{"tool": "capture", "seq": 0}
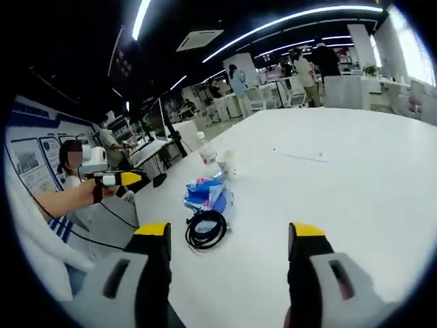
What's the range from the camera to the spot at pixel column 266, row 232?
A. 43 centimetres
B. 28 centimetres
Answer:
B
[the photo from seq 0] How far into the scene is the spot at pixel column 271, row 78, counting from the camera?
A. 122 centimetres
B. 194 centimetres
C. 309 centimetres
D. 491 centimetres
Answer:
C
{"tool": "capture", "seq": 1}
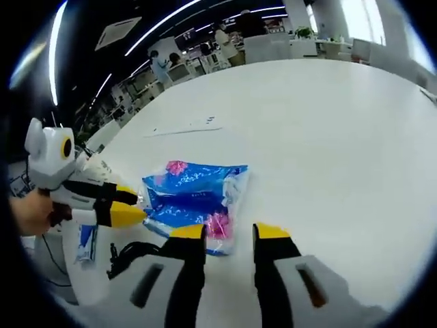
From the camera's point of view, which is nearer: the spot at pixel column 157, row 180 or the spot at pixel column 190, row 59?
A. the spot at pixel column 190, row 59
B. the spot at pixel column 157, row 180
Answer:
B
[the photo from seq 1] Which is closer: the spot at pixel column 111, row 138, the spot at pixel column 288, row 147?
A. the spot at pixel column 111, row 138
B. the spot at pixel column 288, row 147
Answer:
B
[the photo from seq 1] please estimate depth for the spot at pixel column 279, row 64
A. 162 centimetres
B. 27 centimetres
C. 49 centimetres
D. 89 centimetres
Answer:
C
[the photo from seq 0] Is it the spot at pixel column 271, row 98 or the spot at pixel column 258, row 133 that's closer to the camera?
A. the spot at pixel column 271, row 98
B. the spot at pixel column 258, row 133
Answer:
B
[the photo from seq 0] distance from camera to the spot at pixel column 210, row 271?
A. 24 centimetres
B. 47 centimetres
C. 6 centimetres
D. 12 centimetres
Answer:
A
